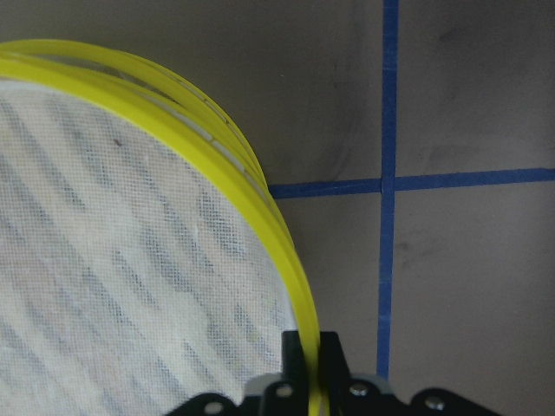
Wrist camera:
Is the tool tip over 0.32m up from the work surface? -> no
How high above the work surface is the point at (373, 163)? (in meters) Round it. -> 0.00m
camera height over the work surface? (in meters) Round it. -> 0.27m
